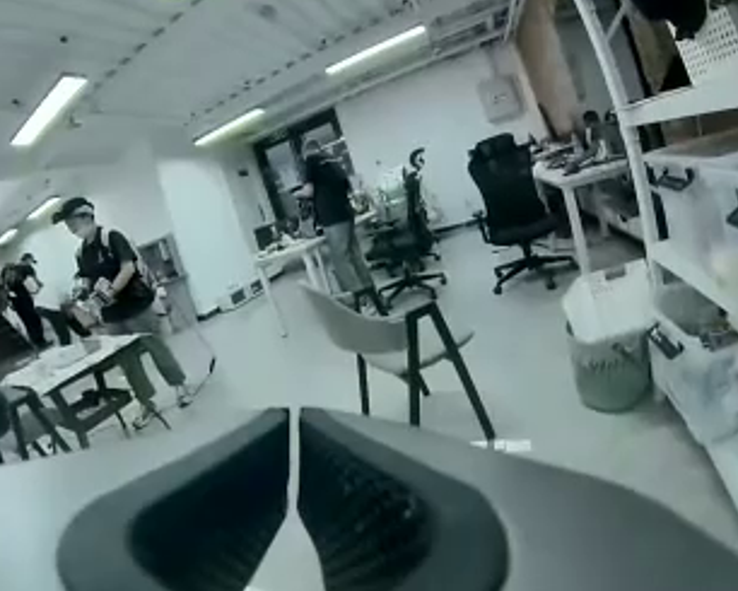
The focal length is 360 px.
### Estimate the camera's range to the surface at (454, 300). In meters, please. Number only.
2.93

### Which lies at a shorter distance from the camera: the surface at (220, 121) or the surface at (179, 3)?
surface at (179, 3)

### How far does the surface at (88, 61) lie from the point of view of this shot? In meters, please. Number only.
2.03

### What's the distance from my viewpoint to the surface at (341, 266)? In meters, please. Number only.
3.14

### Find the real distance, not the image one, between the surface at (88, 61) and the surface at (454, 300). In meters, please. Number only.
3.67

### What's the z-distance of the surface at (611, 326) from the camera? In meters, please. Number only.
1.14

